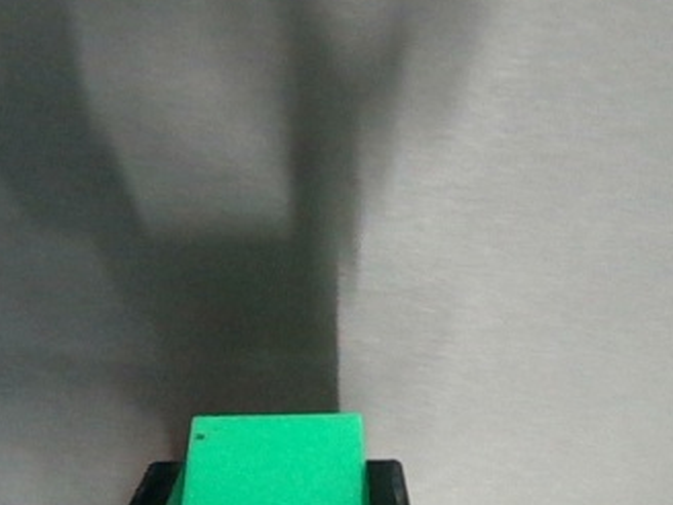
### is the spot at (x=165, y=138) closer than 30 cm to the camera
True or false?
True

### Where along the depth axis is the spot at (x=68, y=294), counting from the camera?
17.8 cm

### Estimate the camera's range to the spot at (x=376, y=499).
14.4 cm

